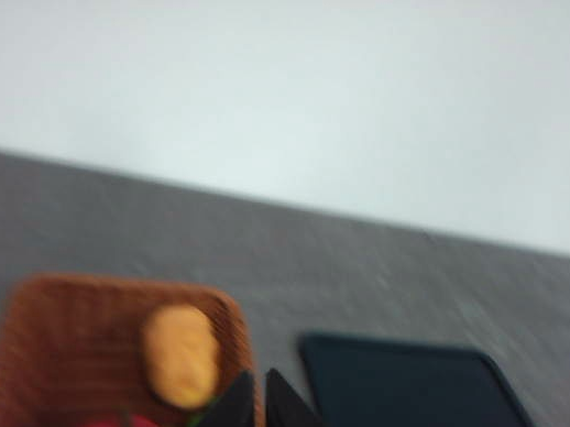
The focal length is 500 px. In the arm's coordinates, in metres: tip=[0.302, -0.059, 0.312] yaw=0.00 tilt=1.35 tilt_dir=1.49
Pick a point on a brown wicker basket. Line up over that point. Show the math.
Brown wicker basket: pixel (33, 375)
Spot straight below the gripper: below the image
Error right in the image: about -0.110 m
Error up in the image: about 0.190 m
Image right, in the arm's axes = (cos(yaw), sin(yaw)) = (cos(0.00), sin(0.00)) = (1.000, 0.000)
Image up, in the arm's axes = (-sin(yaw), cos(yaw)) = (0.000, 1.000)
Move = error right * image right + error up * image up = -0.110 * (1.000, 0.000) + 0.190 * (0.000, 1.000) = (-0.110, 0.190) m
Target = tip + move = (0.302, -0.059) + (-0.110, 0.190) = (0.192, 0.131) m
Distance to move = sqrt((-0.110)^2 + 0.190^2) = 0.220 m
Lined up already (within 0.02 m)? 0.220 >= 0.02, so no
